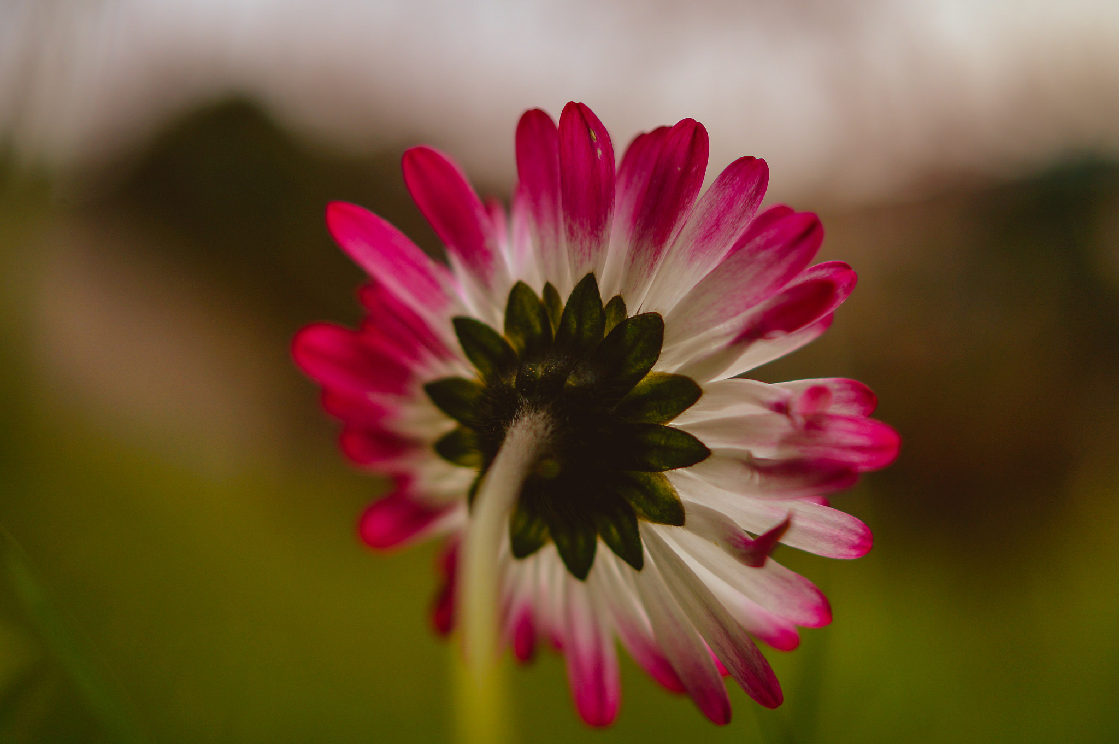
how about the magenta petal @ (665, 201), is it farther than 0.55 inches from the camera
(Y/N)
Y.
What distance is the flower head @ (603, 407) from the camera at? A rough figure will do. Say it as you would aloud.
One inch.
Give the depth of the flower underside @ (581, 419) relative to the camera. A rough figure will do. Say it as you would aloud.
One inch.
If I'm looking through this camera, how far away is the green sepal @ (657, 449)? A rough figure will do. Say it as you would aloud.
One inch.
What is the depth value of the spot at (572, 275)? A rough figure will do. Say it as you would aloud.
One inch.
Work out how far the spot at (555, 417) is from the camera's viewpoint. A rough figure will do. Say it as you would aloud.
One inch.
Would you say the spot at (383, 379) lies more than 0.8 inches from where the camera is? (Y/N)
Y.
